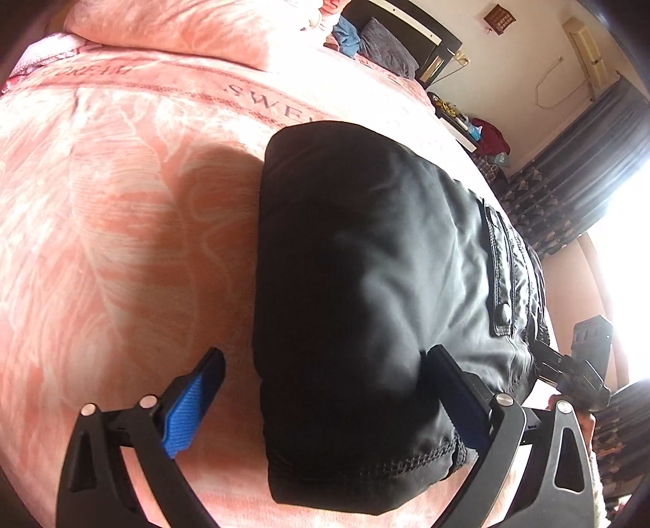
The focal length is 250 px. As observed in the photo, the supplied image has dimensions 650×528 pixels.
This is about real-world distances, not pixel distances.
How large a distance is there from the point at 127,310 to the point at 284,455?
12.1 cm

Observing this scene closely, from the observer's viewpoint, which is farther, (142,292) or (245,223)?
(245,223)

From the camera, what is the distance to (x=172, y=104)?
0.199 m

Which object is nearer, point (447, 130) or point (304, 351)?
point (304, 351)

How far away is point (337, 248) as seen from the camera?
116 millimetres

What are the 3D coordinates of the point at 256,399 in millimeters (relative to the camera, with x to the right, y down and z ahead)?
(-41, 76, 134)

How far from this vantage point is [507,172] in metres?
2.010

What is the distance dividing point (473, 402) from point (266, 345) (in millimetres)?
96

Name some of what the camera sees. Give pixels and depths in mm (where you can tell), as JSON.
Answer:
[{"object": "pink patterned bedspread", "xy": [121, 202], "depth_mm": 136}, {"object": "bright window", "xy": [626, 243]}]

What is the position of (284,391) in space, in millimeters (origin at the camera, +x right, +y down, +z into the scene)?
(-18, 52, 102)

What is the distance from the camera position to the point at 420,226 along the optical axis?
5.24 inches

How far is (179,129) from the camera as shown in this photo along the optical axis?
0.189 m

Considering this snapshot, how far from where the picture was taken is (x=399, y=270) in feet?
0.386

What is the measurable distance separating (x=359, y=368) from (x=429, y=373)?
0.122ft

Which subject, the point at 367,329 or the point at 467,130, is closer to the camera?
the point at 367,329

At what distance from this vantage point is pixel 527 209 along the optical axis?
70.55 inches

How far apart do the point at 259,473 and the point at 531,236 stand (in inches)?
104.30

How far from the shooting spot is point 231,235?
0.173 metres
